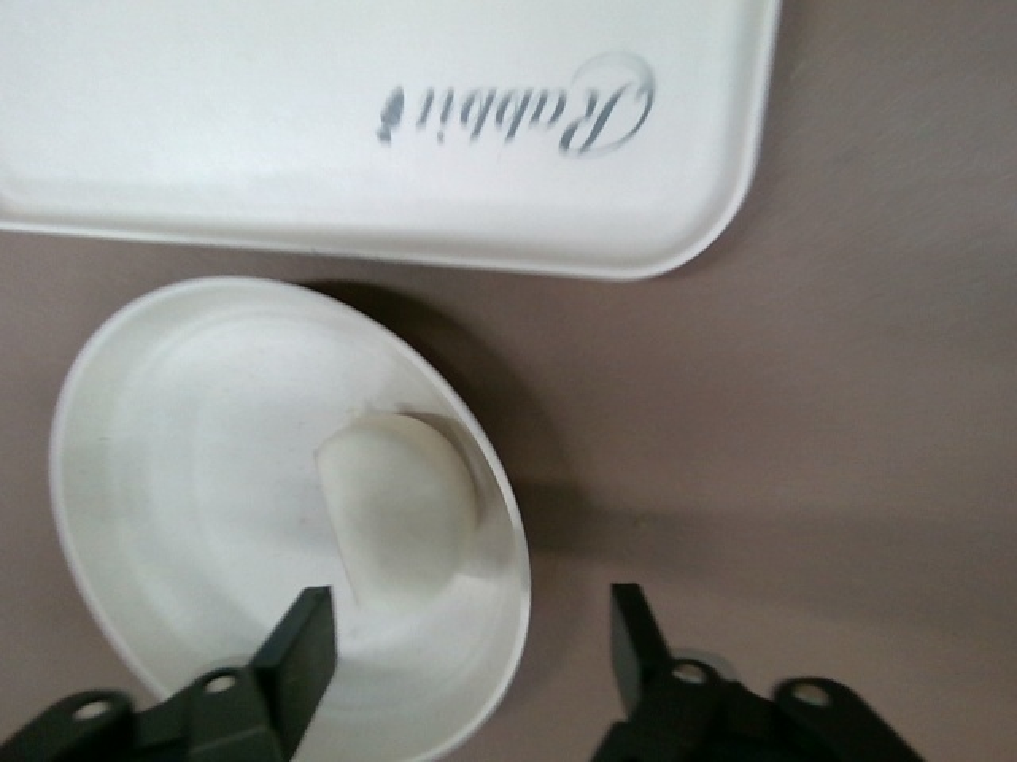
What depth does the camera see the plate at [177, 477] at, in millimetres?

Roughly 256mm

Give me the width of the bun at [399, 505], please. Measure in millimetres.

Roughly 55mm

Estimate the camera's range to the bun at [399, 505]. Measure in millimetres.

Roughly 224mm

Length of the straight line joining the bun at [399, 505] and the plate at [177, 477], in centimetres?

Roughly 10.5cm

